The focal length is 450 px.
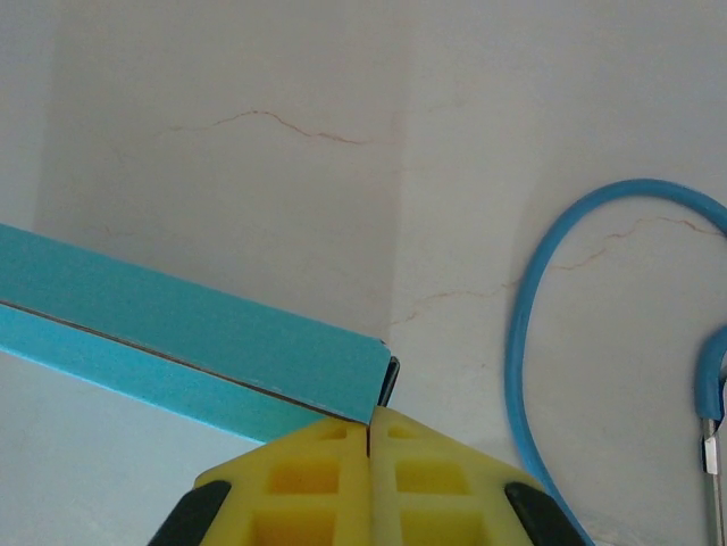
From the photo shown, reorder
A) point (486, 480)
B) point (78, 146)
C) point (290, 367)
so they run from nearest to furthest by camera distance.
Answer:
1. point (486, 480)
2. point (290, 367)
3. point (78, 146)

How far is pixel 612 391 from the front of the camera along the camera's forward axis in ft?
0.72

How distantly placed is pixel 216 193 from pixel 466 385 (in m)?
0.17

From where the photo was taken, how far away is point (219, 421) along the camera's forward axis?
0.326ft

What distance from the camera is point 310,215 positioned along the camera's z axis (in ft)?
0.83

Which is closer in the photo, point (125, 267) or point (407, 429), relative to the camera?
point (407, 429)

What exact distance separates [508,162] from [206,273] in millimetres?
183

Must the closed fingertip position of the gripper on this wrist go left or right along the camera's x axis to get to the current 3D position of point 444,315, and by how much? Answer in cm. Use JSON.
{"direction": "right", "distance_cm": 4.2}

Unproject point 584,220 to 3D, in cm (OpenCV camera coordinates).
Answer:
(12.3, -2.9, 24.5)

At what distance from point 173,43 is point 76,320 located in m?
0.26

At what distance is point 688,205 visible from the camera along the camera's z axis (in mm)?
242

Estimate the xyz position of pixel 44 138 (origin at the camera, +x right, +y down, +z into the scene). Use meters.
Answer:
(-0.198, -0.084, 0.277)

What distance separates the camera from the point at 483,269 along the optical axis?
24.0 centimetres

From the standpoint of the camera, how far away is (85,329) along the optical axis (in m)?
0.10

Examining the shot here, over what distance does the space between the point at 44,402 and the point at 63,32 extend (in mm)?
243

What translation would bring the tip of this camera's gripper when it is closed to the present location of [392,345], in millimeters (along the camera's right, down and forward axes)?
(15, 4, 137)

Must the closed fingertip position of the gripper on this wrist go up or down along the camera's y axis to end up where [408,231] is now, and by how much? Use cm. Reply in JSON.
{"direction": "up", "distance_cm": 5.7}

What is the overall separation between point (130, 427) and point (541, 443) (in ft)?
0.67

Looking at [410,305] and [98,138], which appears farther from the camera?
[98,138]

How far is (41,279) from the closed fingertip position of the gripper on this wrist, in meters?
0.08

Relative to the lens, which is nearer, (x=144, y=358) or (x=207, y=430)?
(x=144, y=358)

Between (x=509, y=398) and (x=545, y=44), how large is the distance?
0.714 ft

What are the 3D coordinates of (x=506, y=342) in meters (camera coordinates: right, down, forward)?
(0.074, 0.036, 0.229)

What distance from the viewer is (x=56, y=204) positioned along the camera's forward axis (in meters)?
0.26

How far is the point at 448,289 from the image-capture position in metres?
0.24

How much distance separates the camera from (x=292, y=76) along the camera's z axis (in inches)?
11.04

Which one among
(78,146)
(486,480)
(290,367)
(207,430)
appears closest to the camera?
(486,480)
